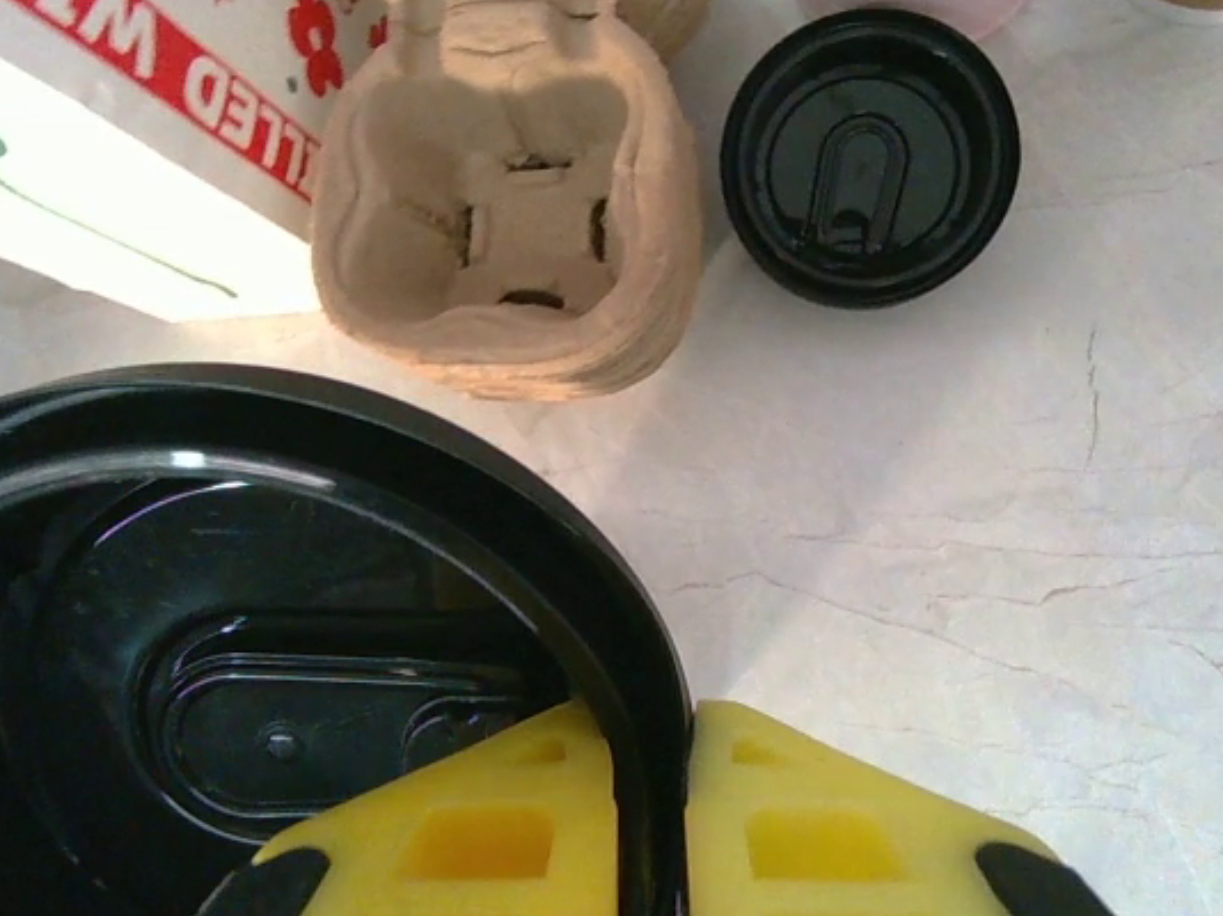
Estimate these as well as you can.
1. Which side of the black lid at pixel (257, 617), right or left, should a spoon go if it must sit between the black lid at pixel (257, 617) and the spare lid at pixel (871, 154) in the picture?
Right
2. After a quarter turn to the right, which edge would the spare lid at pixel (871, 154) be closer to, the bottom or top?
Bottom
